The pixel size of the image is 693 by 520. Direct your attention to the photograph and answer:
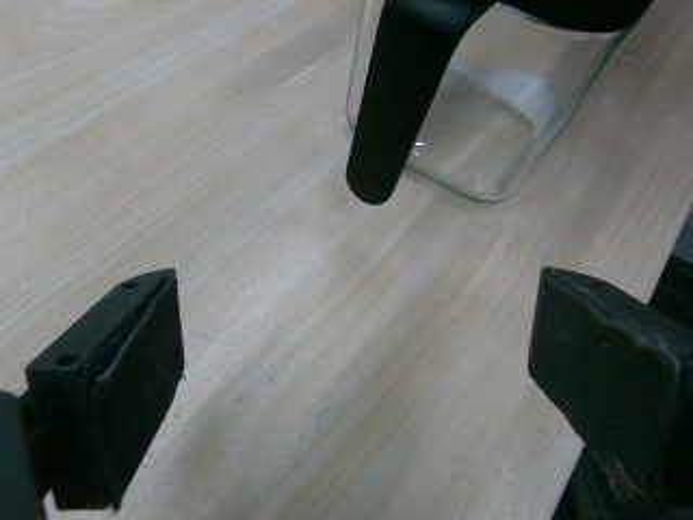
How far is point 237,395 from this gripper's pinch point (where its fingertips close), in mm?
45

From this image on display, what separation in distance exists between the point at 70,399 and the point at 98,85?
0.510ft

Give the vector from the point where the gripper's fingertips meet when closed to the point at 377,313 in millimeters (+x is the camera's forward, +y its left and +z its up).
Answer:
(30, -5, -10)

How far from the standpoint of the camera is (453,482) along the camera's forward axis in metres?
0.120

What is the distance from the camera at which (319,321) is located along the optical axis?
13.8 centimetres

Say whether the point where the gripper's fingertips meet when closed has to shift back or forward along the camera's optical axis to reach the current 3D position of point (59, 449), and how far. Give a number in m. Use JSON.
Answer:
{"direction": "back", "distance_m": 0.053}

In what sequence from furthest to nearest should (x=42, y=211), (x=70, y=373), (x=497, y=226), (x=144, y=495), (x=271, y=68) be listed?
(x=271, y=68)
(x=497, y=226)
(x=42, y=211)
(x=144, y=495)
(x=70, y=373)

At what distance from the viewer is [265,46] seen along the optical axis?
201mm

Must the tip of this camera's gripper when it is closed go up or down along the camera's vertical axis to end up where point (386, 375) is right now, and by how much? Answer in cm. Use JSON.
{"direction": "down", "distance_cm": 2.6}

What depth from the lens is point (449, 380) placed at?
0.134 meters

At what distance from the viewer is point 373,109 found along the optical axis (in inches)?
4.71

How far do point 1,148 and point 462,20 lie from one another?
0.496ft

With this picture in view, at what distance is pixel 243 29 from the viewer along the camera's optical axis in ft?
0.678

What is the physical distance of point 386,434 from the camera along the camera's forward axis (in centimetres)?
12.4

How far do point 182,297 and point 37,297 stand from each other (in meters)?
0.040

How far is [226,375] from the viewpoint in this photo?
125 mm

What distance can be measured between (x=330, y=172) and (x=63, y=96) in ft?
0.341

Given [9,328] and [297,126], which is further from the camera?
[297,126]

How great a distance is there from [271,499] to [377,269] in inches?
2.86

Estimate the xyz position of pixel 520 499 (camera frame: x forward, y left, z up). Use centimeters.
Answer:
(12.0, -4.4, -6.0)

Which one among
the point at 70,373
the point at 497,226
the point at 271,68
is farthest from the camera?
the point at 271,68

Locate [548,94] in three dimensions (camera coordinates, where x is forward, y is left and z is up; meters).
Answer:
(0.131, -0.055, 0.045)

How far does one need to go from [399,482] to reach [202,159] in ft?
0.396

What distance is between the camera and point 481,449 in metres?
0.125

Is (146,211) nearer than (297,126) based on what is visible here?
Yes

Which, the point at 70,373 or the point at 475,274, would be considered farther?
the point at 475,274

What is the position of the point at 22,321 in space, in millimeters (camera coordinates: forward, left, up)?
(123, 89, -17)
